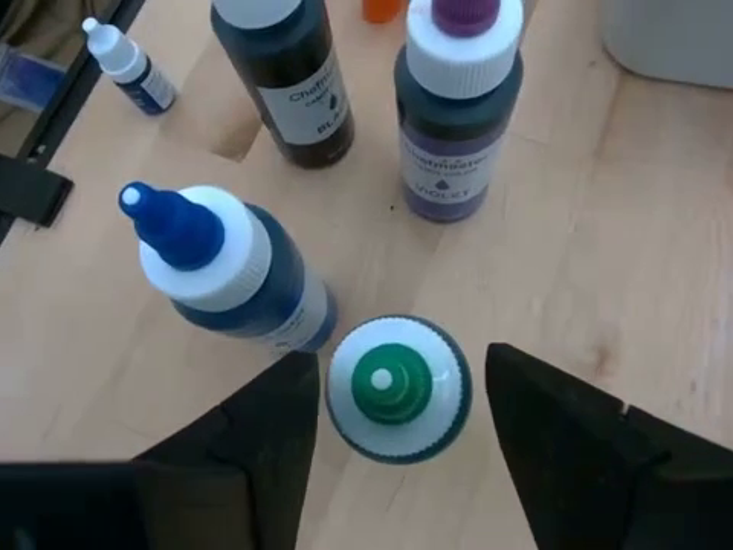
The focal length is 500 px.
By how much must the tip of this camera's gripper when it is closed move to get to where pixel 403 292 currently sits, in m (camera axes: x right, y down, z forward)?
(0.006, -0.012, 0.085)

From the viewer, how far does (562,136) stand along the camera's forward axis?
0.673 feet

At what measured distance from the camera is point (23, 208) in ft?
0.712

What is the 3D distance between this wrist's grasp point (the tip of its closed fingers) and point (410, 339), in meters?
0.017

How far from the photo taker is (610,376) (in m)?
0.179

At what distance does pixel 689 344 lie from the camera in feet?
0.586

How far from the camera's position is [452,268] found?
19.5cm

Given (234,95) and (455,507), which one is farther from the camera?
(234,95)

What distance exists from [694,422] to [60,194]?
0.884ft

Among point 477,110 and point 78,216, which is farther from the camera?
point 78,216

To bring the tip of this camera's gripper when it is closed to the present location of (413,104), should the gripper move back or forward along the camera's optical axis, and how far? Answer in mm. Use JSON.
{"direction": "forward", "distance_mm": 22}

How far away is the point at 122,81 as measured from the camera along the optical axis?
0.681 feet

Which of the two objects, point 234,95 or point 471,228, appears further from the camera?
point 234,95

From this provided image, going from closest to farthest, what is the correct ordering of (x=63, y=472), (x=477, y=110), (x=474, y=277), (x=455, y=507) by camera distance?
(x=63, y=472) < (x=477, y=110) < (x=455, y=507) < (x=474, y=277)

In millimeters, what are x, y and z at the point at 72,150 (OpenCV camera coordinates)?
(-136, -58, 227)

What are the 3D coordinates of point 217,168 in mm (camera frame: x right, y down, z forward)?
(-65, -47, 217)

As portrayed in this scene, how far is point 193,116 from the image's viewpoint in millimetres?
225

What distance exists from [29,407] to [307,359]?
0.166m

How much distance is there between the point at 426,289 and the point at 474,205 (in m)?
0.037

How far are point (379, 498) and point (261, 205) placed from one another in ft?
0.407

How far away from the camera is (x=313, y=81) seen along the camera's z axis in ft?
0.531

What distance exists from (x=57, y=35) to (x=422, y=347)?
0.650 metres

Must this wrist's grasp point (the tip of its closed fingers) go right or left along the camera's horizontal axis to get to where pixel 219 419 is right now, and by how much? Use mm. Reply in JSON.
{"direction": "left", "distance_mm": 29}

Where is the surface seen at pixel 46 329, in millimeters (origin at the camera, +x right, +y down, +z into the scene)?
(-135, 23, 205)

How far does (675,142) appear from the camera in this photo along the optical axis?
199 millimetres

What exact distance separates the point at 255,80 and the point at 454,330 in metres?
0.112

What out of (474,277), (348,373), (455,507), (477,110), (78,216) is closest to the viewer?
(348,373)
